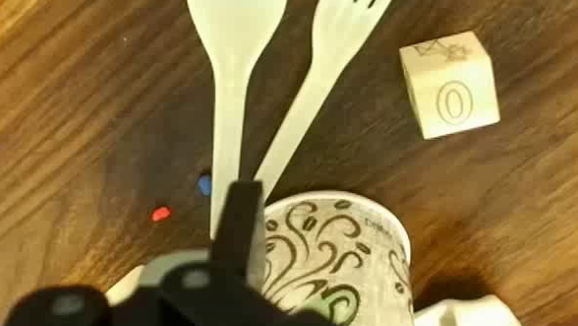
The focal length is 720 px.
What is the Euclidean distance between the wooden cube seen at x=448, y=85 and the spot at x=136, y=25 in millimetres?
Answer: 123 mm
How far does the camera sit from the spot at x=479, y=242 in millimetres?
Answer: 354 mm
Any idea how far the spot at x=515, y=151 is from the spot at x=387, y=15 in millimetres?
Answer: 92 mm
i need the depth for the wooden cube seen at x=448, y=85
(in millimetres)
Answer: 269 mm
